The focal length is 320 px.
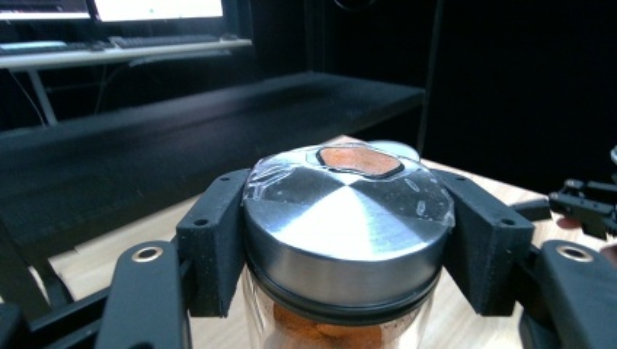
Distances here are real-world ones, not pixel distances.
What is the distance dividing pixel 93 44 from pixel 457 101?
146.8 cm

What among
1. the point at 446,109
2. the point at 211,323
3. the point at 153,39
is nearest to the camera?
the point at 211,323

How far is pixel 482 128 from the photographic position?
104.8 centimetres

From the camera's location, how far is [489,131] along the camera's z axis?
103.4cm

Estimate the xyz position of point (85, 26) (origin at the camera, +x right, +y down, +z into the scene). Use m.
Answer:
(-1.004, -0.666, 1.407)

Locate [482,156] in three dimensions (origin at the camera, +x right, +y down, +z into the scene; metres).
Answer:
(0.591, -0.064, 1.071)

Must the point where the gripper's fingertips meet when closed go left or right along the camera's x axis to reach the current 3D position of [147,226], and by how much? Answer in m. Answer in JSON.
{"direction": "left", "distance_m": 0.175}

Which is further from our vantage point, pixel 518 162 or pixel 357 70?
pixel 357 70

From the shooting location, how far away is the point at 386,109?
0.279 m

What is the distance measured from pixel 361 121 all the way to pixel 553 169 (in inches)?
38.51

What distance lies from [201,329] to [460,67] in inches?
43.63

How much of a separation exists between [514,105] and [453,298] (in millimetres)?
949

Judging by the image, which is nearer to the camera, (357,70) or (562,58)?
(562,58)

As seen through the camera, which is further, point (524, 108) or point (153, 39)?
point (153, 39)

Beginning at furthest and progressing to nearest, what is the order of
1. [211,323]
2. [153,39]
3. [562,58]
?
[153,39] > [562,58] > [211,323]

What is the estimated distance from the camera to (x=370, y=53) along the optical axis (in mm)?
1302

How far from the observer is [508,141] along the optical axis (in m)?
1.004

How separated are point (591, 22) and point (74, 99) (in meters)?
1.869

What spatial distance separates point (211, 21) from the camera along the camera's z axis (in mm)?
1740

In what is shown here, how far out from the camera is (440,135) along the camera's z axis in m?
1.159

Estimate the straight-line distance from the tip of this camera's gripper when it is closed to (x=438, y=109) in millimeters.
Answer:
1148

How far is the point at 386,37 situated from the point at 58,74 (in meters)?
1.360

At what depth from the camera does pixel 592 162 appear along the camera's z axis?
879mm

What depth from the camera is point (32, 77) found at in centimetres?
127.8

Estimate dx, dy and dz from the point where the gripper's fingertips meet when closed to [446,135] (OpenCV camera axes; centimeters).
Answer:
(48.7, -14.9, 102.7)

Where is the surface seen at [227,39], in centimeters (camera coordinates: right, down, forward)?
(-39.0, -65.2, 151.9)

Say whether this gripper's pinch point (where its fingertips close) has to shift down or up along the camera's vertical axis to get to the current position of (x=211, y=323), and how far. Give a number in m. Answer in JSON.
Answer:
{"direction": "down", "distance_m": 0.098}
